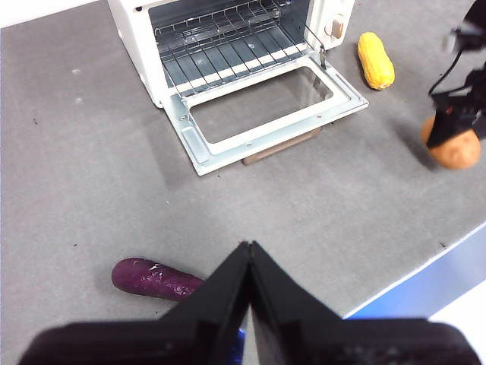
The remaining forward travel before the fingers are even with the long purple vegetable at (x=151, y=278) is 23.4 centimeters.
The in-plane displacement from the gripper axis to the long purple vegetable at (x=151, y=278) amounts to 11.5 centimeters left and 17.5 centimeters down.
